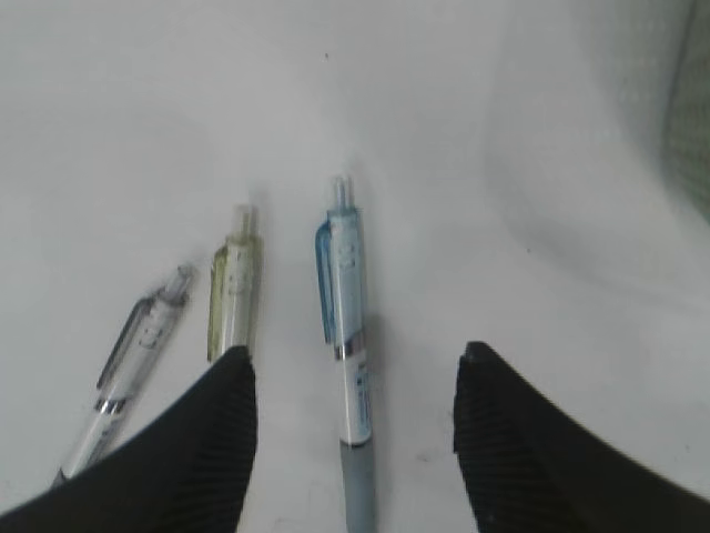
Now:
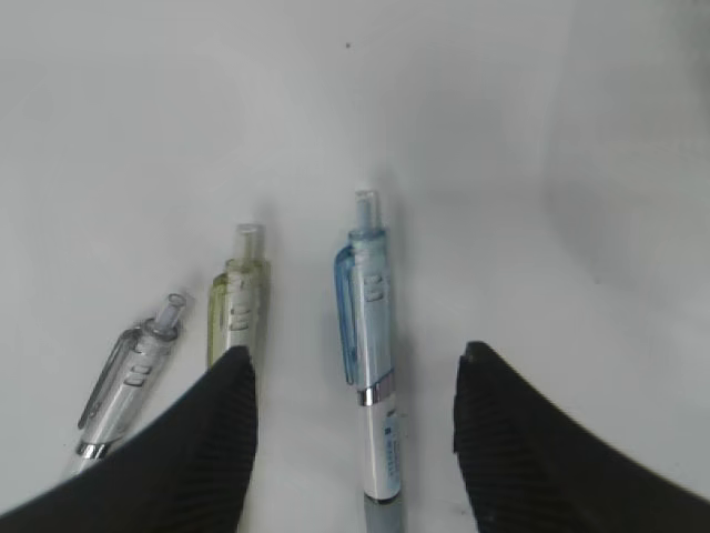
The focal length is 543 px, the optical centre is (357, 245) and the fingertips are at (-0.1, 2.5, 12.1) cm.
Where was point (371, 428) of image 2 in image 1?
[345, 379]
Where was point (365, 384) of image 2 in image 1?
[340, 341]
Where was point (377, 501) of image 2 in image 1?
[351, 446]
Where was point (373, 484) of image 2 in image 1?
[347, 430]
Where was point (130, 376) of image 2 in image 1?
[143, 339]
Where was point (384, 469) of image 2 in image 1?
[356, 416]
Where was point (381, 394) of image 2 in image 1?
[353, 349]
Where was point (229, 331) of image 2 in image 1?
[227, 295]
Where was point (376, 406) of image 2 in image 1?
[349, 360]
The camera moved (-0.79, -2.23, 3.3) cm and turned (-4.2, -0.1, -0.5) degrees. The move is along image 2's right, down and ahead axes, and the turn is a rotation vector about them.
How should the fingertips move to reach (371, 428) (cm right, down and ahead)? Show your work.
Same point in image 1: (345, 379)
Lens distortion: small
Corrected for the turn = (345, 379) rotated by (4.2, 0.1, 0.5) degrees = (345, 337)
Shift in y = 337 - 428 = -91 px
Pixels from centre = 337 - 245 = 92 px
Depth = (focal length · move down - pixels from centre · move ahead) / shift = (543 · (-2.23) - 92 · 3.3) / (-91) = (-1210.89 - 303.6) / (-91) = -1514.49 / (-91) = 16.6 cm
Right of the camera = (x - centre x) · depth / focal length = (371 - 357) · 16.6 / 543 = 0.4 cm
Down from the camera = (y - centre y) · depth / focal length = (428 - 245) · 16.6 / 543 = 5.6 cm
Offset = (right, down, depth) - fingertips = (0.4, 5.6, 16.6) - (-0.1, 2.5, 12.1) = (0.5, 3.1, 4.5) cm
Between the fingers? no
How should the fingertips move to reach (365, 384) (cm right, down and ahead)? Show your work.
Same point in image 1: (340, 341)
Lens distortion: small
Corrected for the turn = (340, 341) rotated by (4.2, 0.1, 0.5) degrees = (340, 300)
Shift in y = 300 - 384 = -84 px
Pixels from centre = 300 - 245 = 55 px
Depth = (focal length · move down - pixels from centre · move ahead) / shift = (543 · (-2.23) - 55 · 3.3) / (-84) = (-1210.89 - 181.5) / (-84) = -1392.39 / (-84) = 16.6 cm
Right of the camera = (x - centre x) · depth / focal length = (365 - 357) · 16.6 / 543 = 0.2 cm
Down from the camera = (y - centre y) · depth / focal length = (384 - 245) · 16.6 / 543 = 4.2 cm
Offset = (right, down, depth) - fingertips = (0.2, 4.2, 16.6) - (-0.1, 2.5, 12.1) = (0.3, 1.7, 4.5) cm
Between the fingers? no
